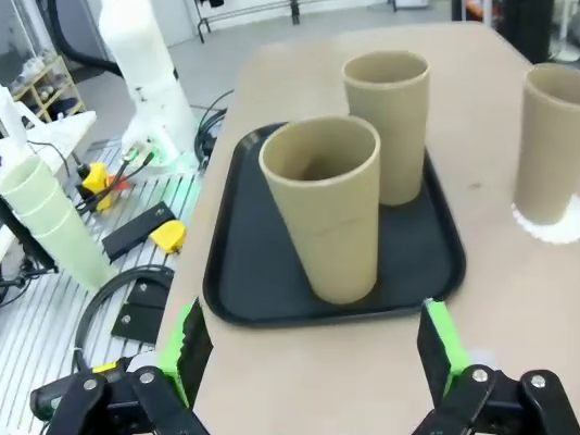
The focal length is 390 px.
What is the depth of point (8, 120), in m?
0.69
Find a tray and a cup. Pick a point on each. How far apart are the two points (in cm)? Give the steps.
Tray: at (254, 283), depth ≈ 38.9 cm
Cup: at (319, 163), depth ≈ 33.0 cm
Offset in the image plane ≈ 13.1 cm
Depth offset = 38.9 − 33.0 = 5.9 cm
Total distance = √(offset in the image plane² + depth offset²) = √(13.1² + 5.9²) = 14.4 cm
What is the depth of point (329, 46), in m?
0.83
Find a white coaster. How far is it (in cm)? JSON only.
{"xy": [576, 224], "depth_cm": 36.7}
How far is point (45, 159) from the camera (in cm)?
88.4
